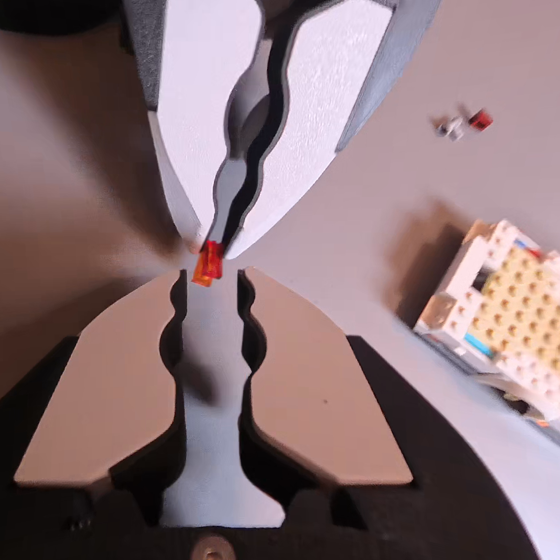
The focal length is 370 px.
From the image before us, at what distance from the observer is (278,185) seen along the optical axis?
0.446 feet

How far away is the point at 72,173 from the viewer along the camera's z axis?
0.153m

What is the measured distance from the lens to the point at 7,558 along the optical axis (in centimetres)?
4.5

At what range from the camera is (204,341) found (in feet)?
0.512

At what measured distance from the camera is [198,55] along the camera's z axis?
107 millimetres

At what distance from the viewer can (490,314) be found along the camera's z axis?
18.2 centimetres

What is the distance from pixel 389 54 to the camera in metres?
0.126

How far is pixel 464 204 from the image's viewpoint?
0.221 metres

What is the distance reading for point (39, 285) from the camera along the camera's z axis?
0.137m
